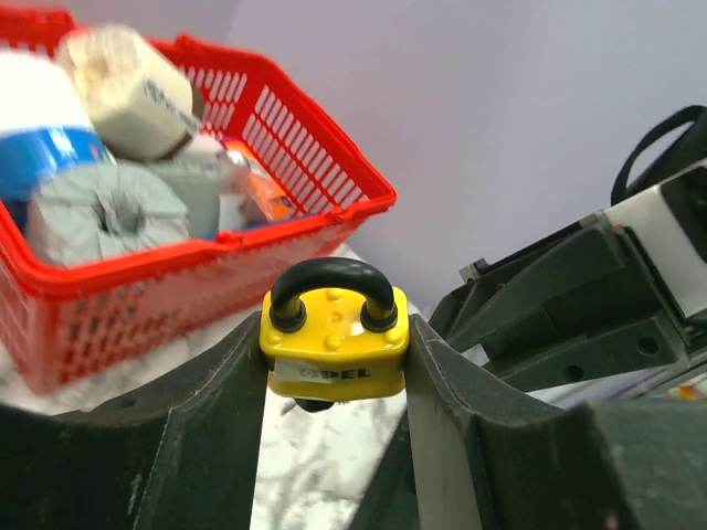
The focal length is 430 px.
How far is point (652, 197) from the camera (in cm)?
18.3
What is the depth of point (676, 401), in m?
0.03
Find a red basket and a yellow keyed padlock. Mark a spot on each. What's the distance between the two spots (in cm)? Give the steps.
Red basket: at (72, 322), depth ≈ 32.6 cm
Yellow keyed padlock: at (335, 325), depth ≈ 12.5 cm
Difference in the image plane ≈ 21.2 cm
Depth difference = 32.6 − 12.5 = 20.1 cm
Total distance = √(difference in the image plane² + depth difference²) = √(21.2² + 20.1²) = 29.2 cm
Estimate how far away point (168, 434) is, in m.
0.07
